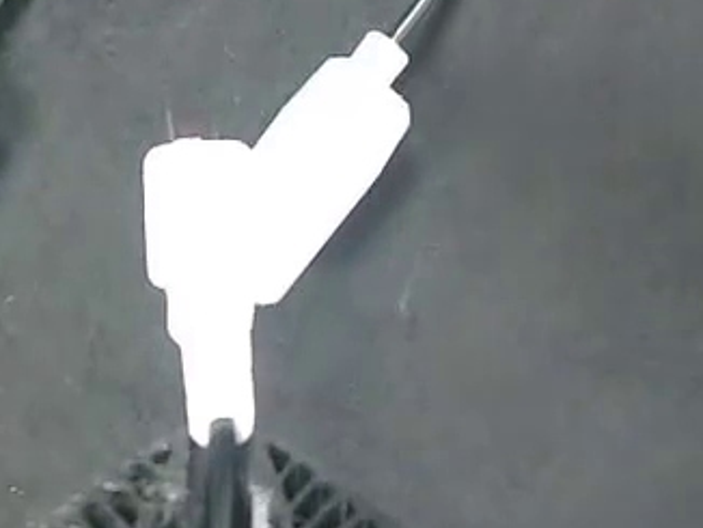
| straight-line distance the surface at (x=516, y=9) to the white outlet socket at (x=331, y=143) (millimeters) | 53 |
| the surface at (x=701, y=197) distance from viewpoint (millimeters) | 231 |
| the white outlet socket at (x=331, y=143) distance from lens (millimeters) | 195 |
